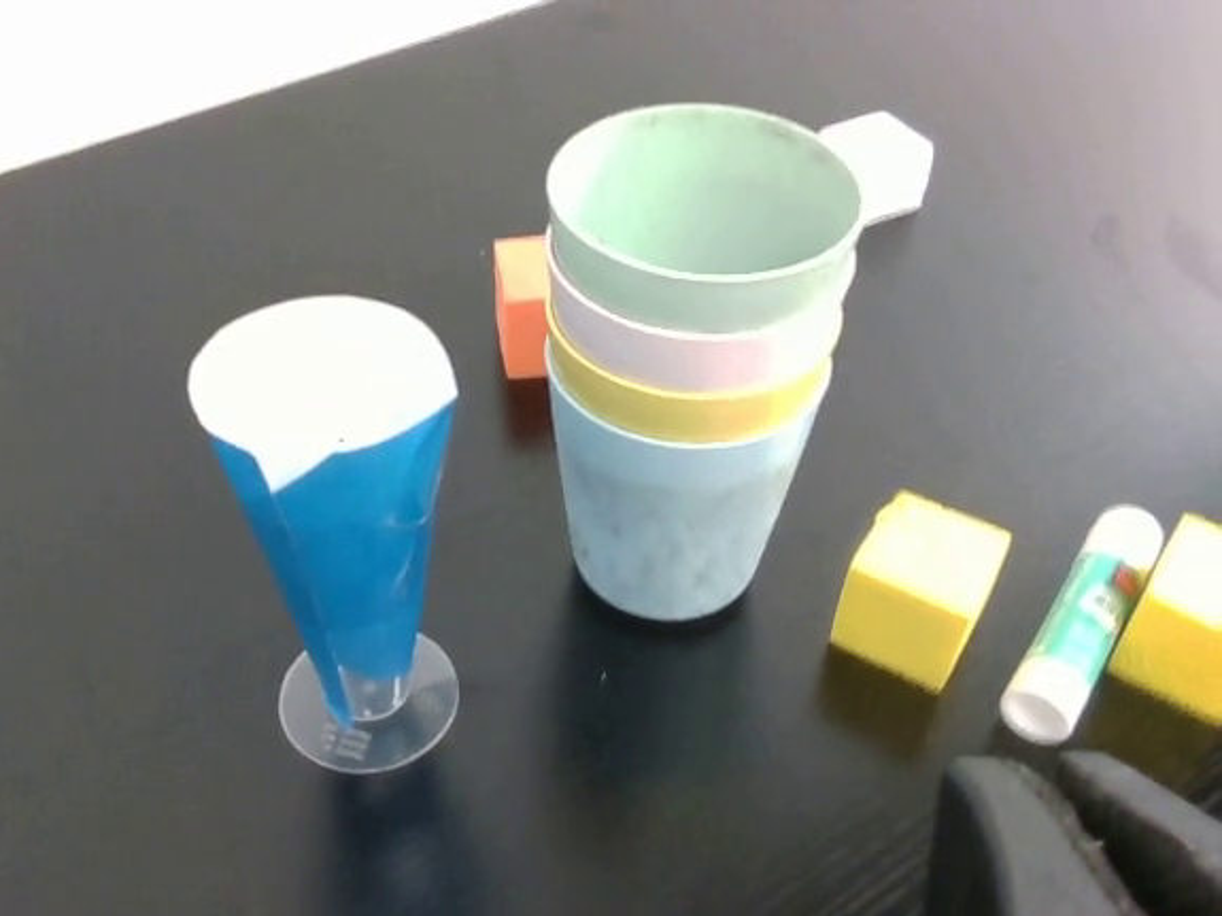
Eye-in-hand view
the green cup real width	2.8 in
